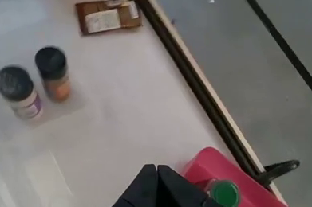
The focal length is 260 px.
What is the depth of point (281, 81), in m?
1.651
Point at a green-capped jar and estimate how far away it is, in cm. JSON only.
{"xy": [222, 195], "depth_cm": 35.2}
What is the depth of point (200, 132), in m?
0.494
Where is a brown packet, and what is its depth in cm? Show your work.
Pixel: (107, 14)
Opposite edges: (79, 19), (139, 10)
Span in pixels = sqrt((139 - 79)^2 + (19 - 10)^2) = 61 px
True span: about 12.2 cm
Distance from the camera = focal length * true span / span in pixels = 260 * 12.2 / 61 = 52.0 cm
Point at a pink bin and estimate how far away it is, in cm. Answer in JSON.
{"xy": [249, 196], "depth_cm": 44.5}
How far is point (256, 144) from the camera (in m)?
1.489
